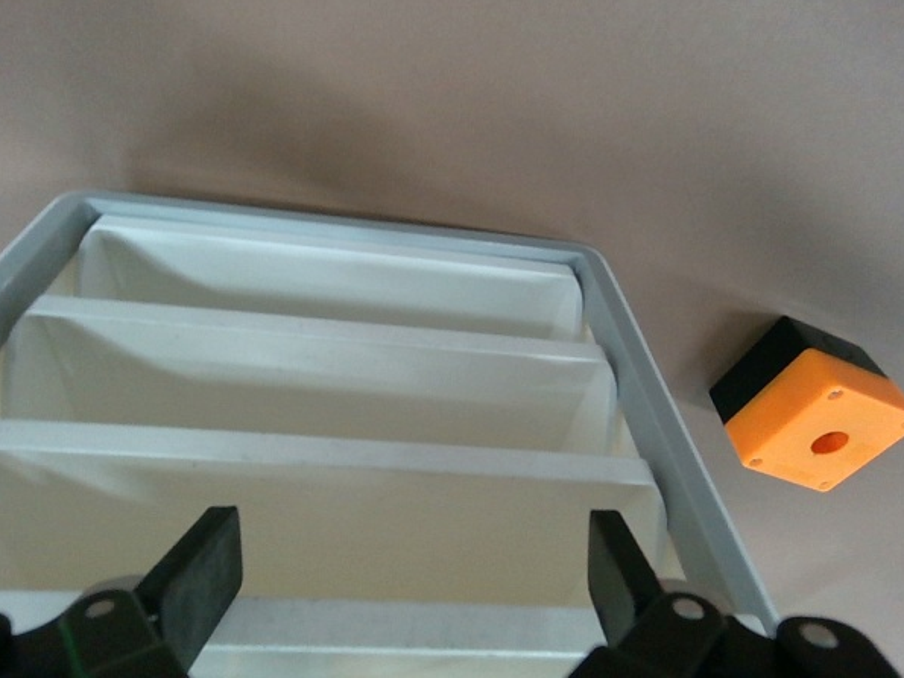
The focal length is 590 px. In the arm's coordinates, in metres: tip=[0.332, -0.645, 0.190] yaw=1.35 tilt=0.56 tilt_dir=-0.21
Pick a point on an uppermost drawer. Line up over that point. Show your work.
Uppermost drawer: at (420, 625)
Going straight down, the gripper lands at: (427, 213)
Offset right in the picture ≈ 0.001 m
Offset up in the picture ≈ -0.014 m
Picture right, in the arm's axes = (cos(yaw), sin(yaw)) = (cos(1.35), sin(1.35)) = (0.219, 0.976)
Picture up, in the arm's axes = (-sin(yaw), cos(yaw)) = (-0.976, 0.219)
Move = offset right × picture right + offset up × picture up = 0.001 × (0.219, 0.976) + (-0.014) × (-0.976, 0.219) = (0.014, -0.002) m
Goal = tip + move = (0.332, -0.645) + (0.014, -0.002) = (0.346, -0.647) m
Distance to move = √(0.014² + (-0.002)²) = 0.014 m
Lined up before the move (within 0.02 m)? 0.014 < 0.02, so yes
